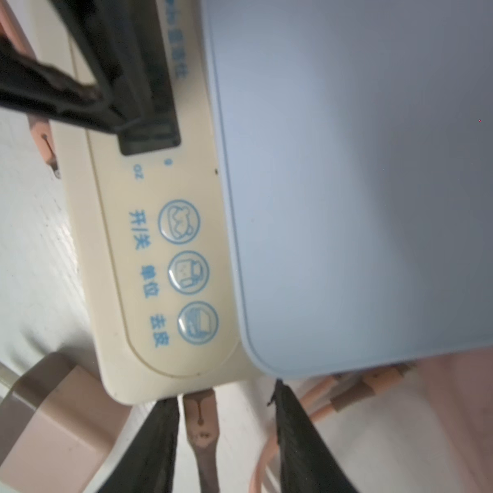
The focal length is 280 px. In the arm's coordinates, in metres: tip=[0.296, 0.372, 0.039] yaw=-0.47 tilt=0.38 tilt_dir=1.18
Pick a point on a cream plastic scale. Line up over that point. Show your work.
Cream plastic scale: at (103, 265)
Where the gripper would land: (224, 402)
Gap right in the picture ≈ -0.036 m
Gap up in the picture ≈ 0.046 m
Picture right, in the arm's axes = (cos(yaw), sin(yaw)) = (cos(-0.47), sin(-0.47)) = (0.892, -0.453)
Picture up, in the arm's axes = (-sin(yaw), cos(yaw)) = (0.453, 0.892)
Move = gap right * picture right + gap up * picture up = -0.036 * (0.892, -0.453) + 0.046 * (0.453, 0.892) = (-0.011, 0.057) m
New position = tip + move = (0.296, 0.372) + (-0.011, 0.057) = (0.285, 0.429) m
Distance to move = sqrt((-0.011)^2 + 0.057^2) = 0.058 m
Already lined up (within 0.02 m)? 0.058 >= 0.02, so no
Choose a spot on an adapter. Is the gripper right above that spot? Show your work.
Adapter: at (47, 423)
Where the gripper would land: (224, 402)
Gap right in the picture ≈ -0.067 m
Gap up in the picture ≈ -0.013 m
Picture right, in the arm's axes = (cos(yaw), sin(yaw)) = (cos(-0.47), sin(-0.47)) = (0.892, -0.453)
Picture up, in the arm's axes = (-sin(yaw), cos(yaw)) = (0.453, 0.892)
Move = gap right * picture right + gap up * picture up = -0.067 * (0.892, -0.453) + (-0.013) * (0.453, 0.892) = (-0.066, 0.019) m
New position = tip + move = (0.296, 0.372) + (-0.066, 0.019) = (0.230, 0.391) m
Distance to move = sqrt((-0.066)^2 + 0.019^2) = 0.069 m
Lined up (within 0.02 m)? 0.069 >= 0.02, so no
